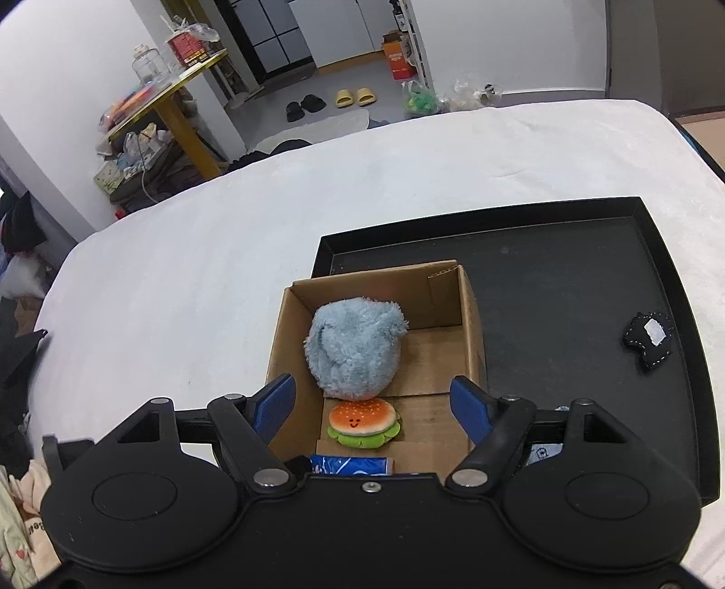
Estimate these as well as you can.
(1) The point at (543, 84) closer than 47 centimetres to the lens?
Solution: No
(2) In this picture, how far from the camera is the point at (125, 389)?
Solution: About 41.0 centimetres
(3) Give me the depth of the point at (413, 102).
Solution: About 123.8 centimetres
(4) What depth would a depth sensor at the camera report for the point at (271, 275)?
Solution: About 44.6 centimetres
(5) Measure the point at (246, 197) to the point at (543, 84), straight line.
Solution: About 139.7 centimetres
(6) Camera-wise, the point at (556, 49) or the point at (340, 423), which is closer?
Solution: The point at (340, 423)
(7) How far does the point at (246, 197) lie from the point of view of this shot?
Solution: About 59.1 centimetres
